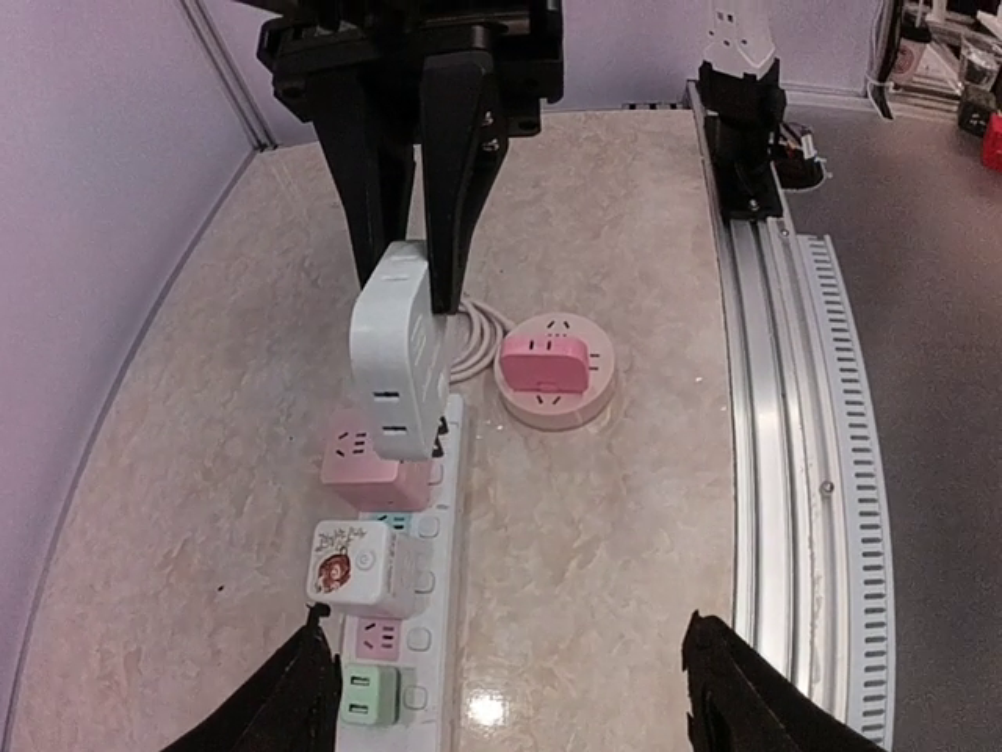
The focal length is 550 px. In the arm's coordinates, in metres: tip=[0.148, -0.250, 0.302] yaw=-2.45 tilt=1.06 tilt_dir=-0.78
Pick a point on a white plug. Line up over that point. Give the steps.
White plug: pixel (398, 343)
Where the gripper would land: (584, 688)
Gap right in the picture ~ -0.028 m
Gap up in the picture ~ 0.076 m
Picture right, in the arm's axes = (cos(yaw), sin(yaw)) = (cos(-2.45), sin(-2.45)) = (-0.770, -0.638)
Picture up, in the arm's axes = (-sin(yaw), cos(yaw)) = (0.638, -0.770)
Move = gap right * picture right + gap up * picture up = -0.028 * (-0.770, -0.638) + 0.076 * (0.638, -0.770) = (0.070, -0.041) m
Target = tip + move = (0.148, -0.250) + (0.070, -0.041) = (0.218, -0.291) m
Length of the move = sqrt(0.070**2 + (-0.041)**2) = 0.081 m
Lined up already (within 0.02 m)? 0.081 >= 0.02, so no
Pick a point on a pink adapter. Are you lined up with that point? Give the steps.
Pink adapter: pixel (373, 484)
Where the gripper would land: (584, 688)
Gap right in the picture ~ -0.128 m
Gap up in the picture ~ 0.134 m
Picture right, in the arm's axes = (cos(yaw), sin(yaw)) = (cos(-2.45), sin(-2.45)) = (-0.770, -0.638)
Picture up, in the arm's axes = (-sin(yaw), cos(yaw)) = (0.638, -0.770)
Move = gap right * picture right + gap up * picture up = -0.128 * (-0.770, -0.638) + 0.134 * (0.638, -0.770) = (0.184, -0.022) m
Target = tip + move = (0.148, -0.250) + (0.184, -0.022) = (0.332, -0.272) m
Length of the move = sqrt(0.184**2 + (-0.022)**2) = 0.185 m
Lined up (within 0.02 m)? 0.185 >= 0.02, so no
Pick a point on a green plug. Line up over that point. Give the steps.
Green plug: pixel (370, 693)
Where the gripper would land: (584, 688)
Gap right in the picture ~ -0.125 m
Gap up in the picture ~ -0.004 m
Picture right, in the arm's axes = (cos(yaw), sin(yaw)) = (cos(-2.45), sin(-2.45)) = (-0.770, -0.638)
Picture up, in the arm's axes = (-sin(yaw), cos(yaw)) = (0.638, -0.770)
Move = gap right * picture right + gap up * picture up = -0.125 * (-0.770, -0.638) + (-0.004) * (0.638, -0.770) = (0.094, 0.083) m
Target = tip + move = (0.148, -0.250) + (0.094, 0.083) = (0.242, -0.167) m
Length of the move = sqrt(0.094**2 + 0.083**2) = 0.125 m
Lined up already (within 0.02 m)? 0.125 >= 0.02, so no
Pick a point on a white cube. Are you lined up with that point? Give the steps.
White cube: pixel (364, 563)
Where the gripper would land: (584, 688)
Gap right in the picture ~ -0.127 m
Gap up in the picture ~ 0.077 m
Picture right, in the arm's axes = (cos(yaw), sin(yaw)) = (cos(-2.45), sin(-2.45)) = (-0.770, -0.638)
Picture up, in the arm's axes = (-sin(yaw), cos(yaw)) = (0.638, -0.770)
Move = gap right * picture right + gap up * picture up = -0.127 * (-0.770, -0.638) + 0.077 * (0.638, -0.770) = (0.147, 0.022) m
Target = tip + move = (0.148, -0.250) + (0.147, 0.022) = (0.295, -0.228) m
Length of the move = sqrt(0.147**2 + 0.022**2) = 0.149 m
Lined up (within 0.02 m)? 0.149 >= 0.02, so no
